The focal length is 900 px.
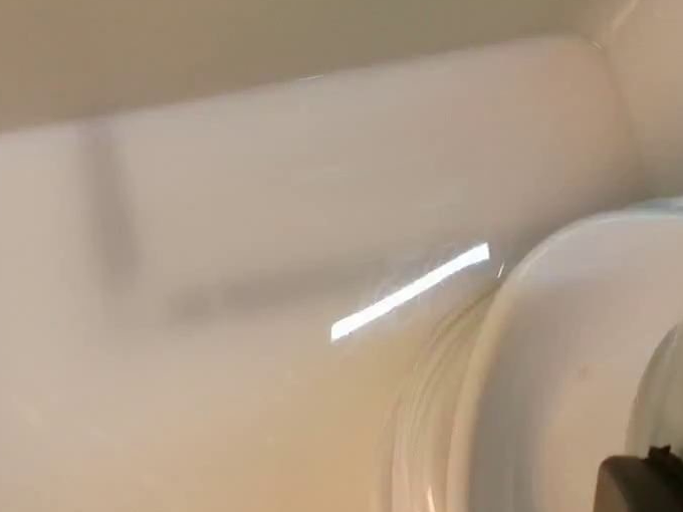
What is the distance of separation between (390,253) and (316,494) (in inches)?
3.13

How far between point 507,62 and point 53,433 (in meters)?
0.19

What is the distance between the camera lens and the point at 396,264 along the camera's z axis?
0.29m

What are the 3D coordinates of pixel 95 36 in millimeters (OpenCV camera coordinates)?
(-69, -61, 258)

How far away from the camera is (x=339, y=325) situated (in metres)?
0.28

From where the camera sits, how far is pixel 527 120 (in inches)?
12.26

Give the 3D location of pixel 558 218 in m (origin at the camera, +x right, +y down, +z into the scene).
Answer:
(0.072, -0.012, 0.302)

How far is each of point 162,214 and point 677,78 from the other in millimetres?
168

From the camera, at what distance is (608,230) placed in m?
0.20

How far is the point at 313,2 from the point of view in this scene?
0.28 m

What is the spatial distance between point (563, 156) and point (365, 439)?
118 mm

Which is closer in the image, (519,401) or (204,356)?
(519,401)

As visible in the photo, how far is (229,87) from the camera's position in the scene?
0.983 ft

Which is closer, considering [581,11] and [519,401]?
[519,401]

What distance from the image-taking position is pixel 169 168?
0.29 meters

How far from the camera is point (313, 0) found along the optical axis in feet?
0.90

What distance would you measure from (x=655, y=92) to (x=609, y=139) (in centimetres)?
2.1

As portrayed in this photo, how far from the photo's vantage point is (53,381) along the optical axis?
0.27m

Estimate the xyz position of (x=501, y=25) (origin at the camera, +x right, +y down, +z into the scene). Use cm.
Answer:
(5.4, -7.7, 30.9)

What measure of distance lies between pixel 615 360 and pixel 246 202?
13.2 centimetres

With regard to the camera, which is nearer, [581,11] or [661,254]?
[661,254]
